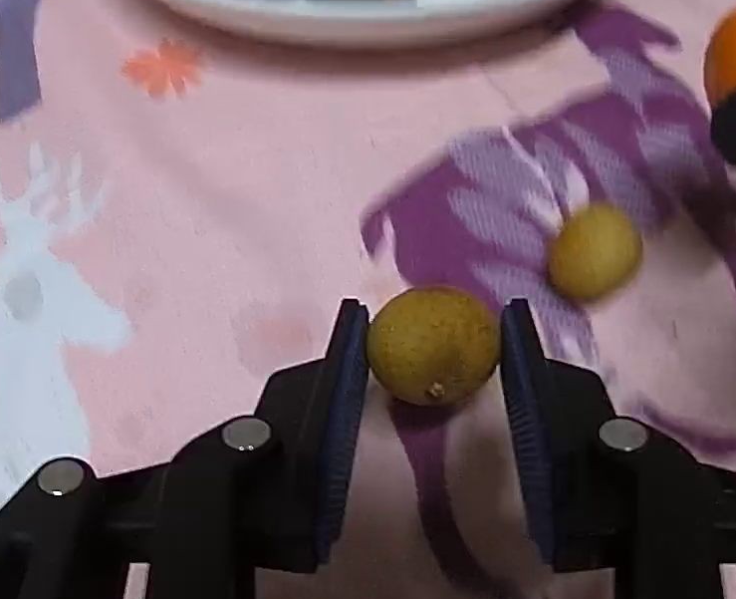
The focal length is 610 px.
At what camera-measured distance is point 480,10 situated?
0.174 m

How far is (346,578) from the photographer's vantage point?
130 mm

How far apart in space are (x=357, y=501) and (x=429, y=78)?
0.140 metres

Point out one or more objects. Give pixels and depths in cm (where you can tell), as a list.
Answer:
- tan longan (433, 346)
- pink tablecloth (242, 161): 18.4 cm

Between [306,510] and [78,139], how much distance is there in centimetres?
16.5

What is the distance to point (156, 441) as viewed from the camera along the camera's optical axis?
0.145 m

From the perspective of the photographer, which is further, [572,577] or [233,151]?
[233,151]

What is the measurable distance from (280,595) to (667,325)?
124 millimetres

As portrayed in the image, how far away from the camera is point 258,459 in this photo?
3.15 inches

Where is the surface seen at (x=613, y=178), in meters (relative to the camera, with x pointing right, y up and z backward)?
(0.079, 0.037, -0.183)

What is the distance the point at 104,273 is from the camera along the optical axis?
0.166 m

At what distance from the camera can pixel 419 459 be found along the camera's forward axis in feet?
0.473

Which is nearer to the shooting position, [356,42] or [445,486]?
[445,486]

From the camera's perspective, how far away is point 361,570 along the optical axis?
13.1 cm

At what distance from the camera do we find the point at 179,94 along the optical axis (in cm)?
19.7

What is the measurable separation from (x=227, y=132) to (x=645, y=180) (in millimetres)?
137

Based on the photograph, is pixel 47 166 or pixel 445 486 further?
pixel 47 166

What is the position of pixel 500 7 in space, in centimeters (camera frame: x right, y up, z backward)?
(4.2, 9.3, -17.7)
